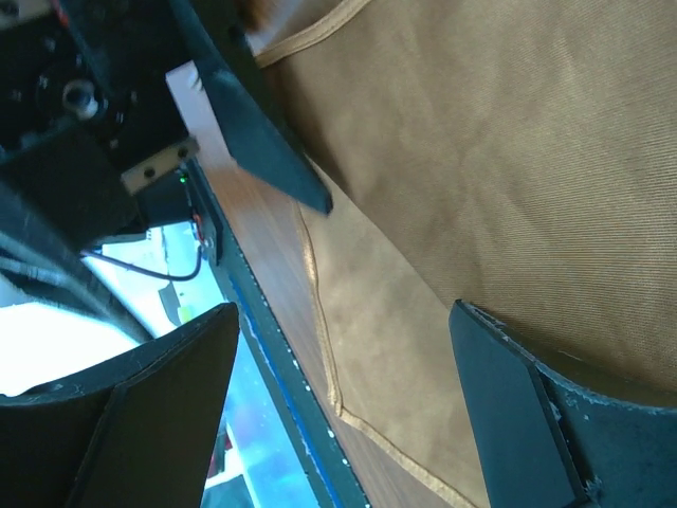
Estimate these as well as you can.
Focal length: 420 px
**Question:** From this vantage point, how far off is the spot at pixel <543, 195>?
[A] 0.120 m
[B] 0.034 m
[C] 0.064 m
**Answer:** [A]

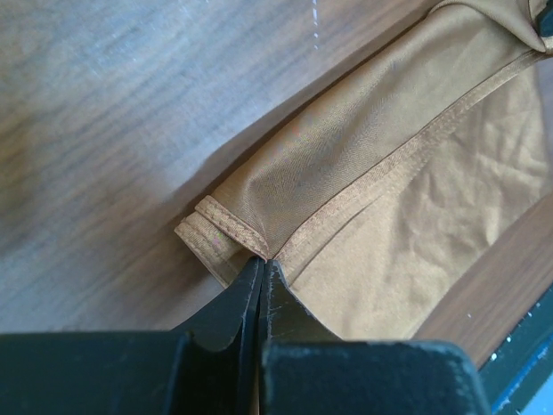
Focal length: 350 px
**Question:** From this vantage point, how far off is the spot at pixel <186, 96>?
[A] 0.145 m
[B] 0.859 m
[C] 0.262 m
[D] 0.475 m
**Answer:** [A]

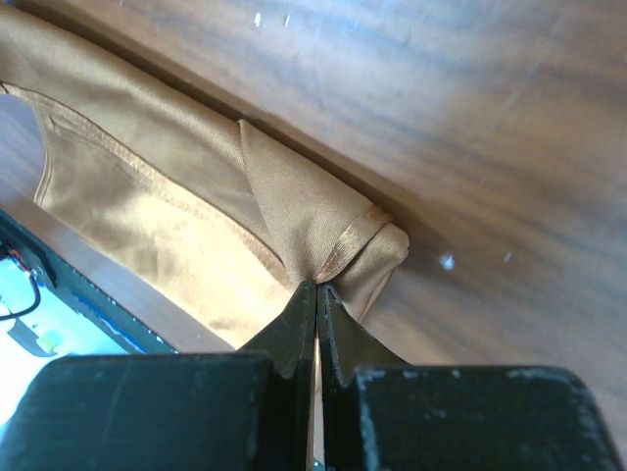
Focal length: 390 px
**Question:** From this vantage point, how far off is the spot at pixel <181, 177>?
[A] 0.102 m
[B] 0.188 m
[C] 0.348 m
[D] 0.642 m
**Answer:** [B]

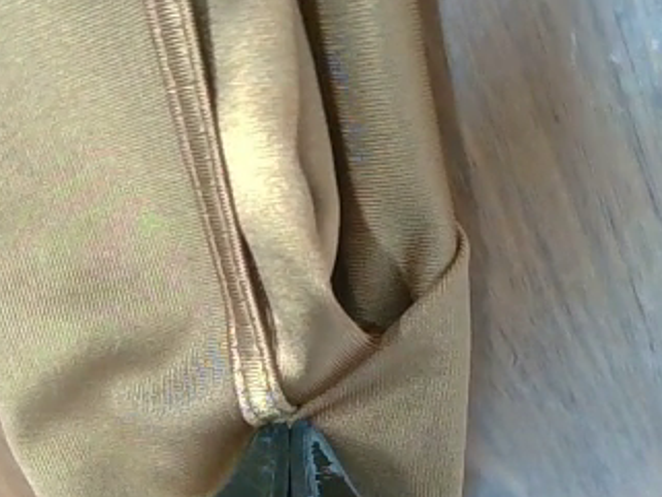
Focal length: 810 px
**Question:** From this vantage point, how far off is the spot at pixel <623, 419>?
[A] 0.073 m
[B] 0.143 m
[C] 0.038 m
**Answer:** [B]

